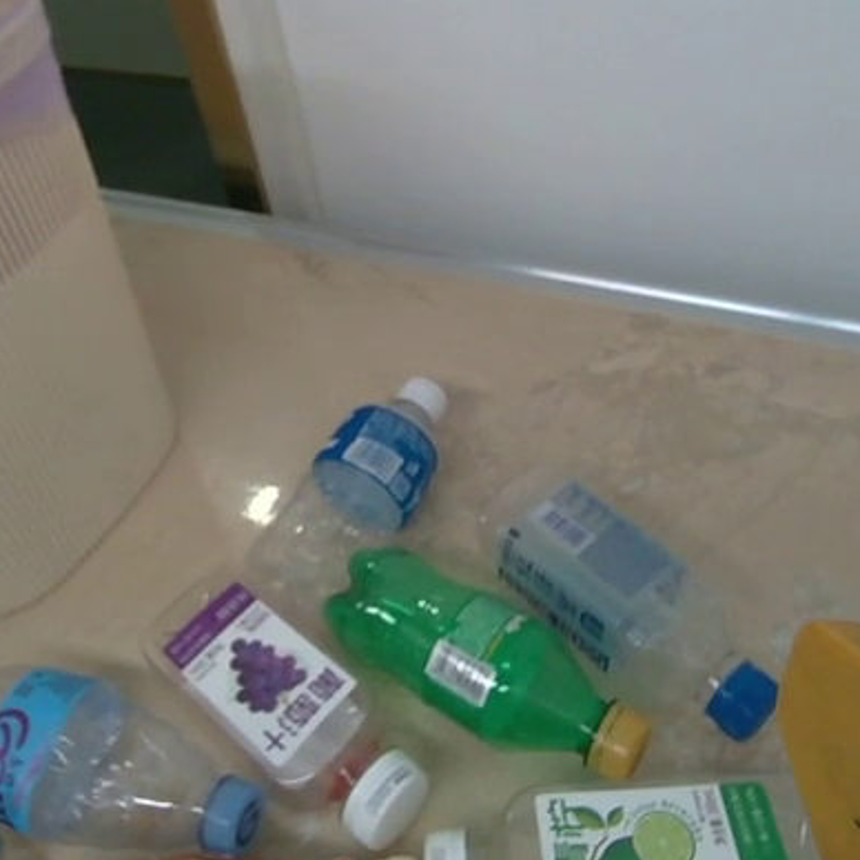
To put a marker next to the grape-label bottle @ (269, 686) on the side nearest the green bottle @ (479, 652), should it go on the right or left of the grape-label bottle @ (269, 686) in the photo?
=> Right.
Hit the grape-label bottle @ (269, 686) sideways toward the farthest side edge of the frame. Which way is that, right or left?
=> Right.
